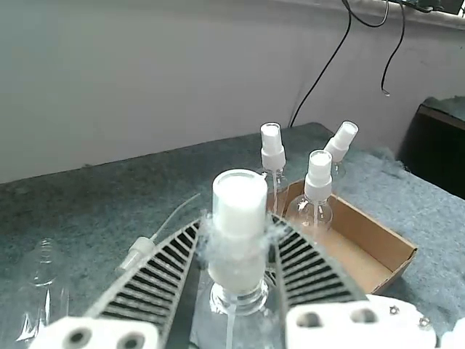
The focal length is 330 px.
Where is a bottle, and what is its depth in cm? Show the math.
Position in the image: (273, 156)
Opposite edges: (263, 171), (283, 168)
Apparent size = sqrt((283 - 263)^2 + (171 - 168)^2) = 20 px
Real size: about 2.0 cm
Depth = focal length * real size / apparent size = 330 * 2.0 / 20 = 33.0 cm
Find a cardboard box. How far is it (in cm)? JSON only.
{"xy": [373, 254], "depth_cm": 39.3}
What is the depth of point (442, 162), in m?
1.15
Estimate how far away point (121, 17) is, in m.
0.40
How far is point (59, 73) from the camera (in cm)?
39.0
